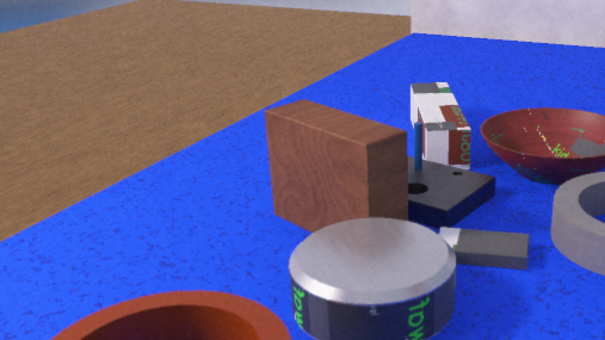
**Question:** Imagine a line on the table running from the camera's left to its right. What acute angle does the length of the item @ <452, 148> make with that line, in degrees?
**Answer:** 88

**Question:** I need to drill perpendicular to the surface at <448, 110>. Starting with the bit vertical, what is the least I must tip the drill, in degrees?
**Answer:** 0

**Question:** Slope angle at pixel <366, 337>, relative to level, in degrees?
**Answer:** 90

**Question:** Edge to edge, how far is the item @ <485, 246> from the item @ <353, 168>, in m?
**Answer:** 0.02

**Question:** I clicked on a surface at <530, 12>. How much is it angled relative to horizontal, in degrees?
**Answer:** 90

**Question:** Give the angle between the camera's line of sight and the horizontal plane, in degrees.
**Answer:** 22

